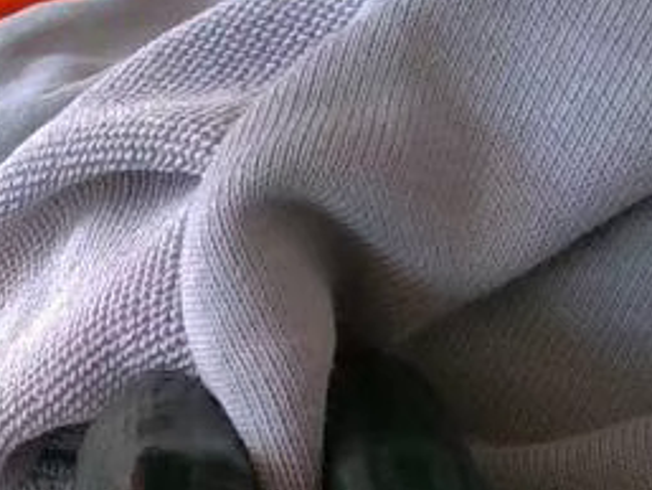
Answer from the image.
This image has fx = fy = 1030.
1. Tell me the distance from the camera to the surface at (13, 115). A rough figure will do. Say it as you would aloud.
one hundred forty-six millimetres
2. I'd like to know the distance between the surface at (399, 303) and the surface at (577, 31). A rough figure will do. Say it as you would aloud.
twenty-seven millimetres
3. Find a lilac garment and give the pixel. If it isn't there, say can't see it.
(567, 120)
